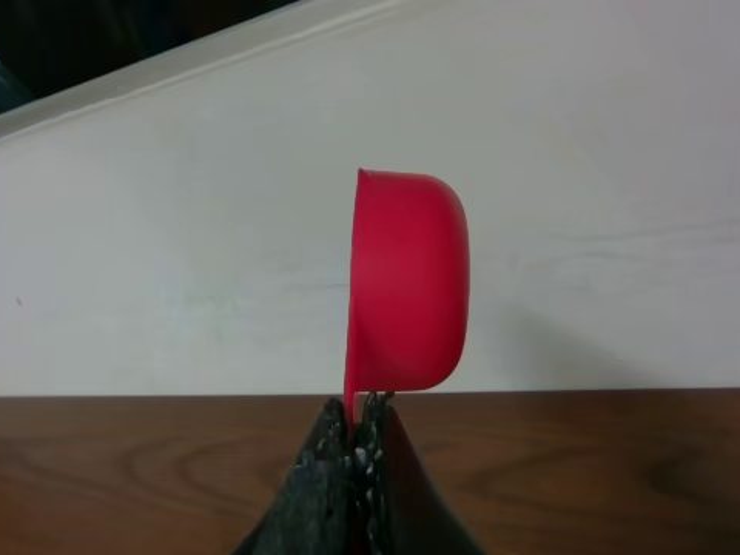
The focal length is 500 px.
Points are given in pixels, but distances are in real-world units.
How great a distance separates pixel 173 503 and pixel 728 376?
515 mm

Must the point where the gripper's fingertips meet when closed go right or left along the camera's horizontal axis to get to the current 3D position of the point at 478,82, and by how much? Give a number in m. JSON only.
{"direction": "right", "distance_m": 0.081}

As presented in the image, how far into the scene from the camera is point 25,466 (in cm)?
60.4

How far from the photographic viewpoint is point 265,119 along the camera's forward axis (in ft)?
1.34

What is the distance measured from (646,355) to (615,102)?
8.55 inches

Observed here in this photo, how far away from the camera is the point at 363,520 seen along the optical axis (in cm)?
6.4

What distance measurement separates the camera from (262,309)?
1.696 ft

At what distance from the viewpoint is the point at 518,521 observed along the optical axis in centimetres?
37.8

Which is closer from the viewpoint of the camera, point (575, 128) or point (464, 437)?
point (575, 128)

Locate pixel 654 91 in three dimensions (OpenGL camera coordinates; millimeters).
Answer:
(187, 122, -335)

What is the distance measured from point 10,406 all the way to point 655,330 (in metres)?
0.87

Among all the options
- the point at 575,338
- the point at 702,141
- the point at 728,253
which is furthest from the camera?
the point at 575,338

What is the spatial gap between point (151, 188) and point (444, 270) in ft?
1.49

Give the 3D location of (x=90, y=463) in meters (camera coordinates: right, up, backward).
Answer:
(-0.332, -0.221, -0.575)

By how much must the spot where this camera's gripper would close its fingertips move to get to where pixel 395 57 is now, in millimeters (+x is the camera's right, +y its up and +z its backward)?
(23, 193, -266)

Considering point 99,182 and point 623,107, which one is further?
point 99,182

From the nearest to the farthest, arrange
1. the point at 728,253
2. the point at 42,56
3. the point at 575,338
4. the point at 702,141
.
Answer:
the point at 702,141
the point at 728,253
the point at 575,338
the point at 42,56

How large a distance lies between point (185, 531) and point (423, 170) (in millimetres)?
387

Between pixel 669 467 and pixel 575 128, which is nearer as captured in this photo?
pixel 575 128

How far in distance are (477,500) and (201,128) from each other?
386mm

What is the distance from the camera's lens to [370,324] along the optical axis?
91 millimetres

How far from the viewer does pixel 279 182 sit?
43.7 cm

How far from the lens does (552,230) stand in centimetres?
39.9

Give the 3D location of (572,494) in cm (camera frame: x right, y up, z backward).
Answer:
(15.3, -16.4, -38.5)

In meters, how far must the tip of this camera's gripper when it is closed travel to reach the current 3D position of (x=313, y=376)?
0.46

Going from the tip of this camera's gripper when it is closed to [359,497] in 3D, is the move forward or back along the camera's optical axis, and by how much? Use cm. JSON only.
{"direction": "back", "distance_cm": 2.6}

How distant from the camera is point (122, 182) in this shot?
0.48 m
